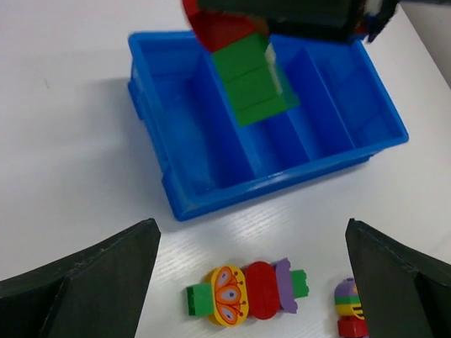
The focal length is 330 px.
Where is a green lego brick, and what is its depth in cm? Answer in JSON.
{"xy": [199, 293], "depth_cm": 33.5}
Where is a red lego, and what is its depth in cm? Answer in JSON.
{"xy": [216, 29], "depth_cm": 18.9}
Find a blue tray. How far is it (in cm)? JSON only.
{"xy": [218, 164], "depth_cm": 42.2}
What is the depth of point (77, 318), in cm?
8.7
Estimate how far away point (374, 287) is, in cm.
11.2
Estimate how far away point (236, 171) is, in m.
0.407
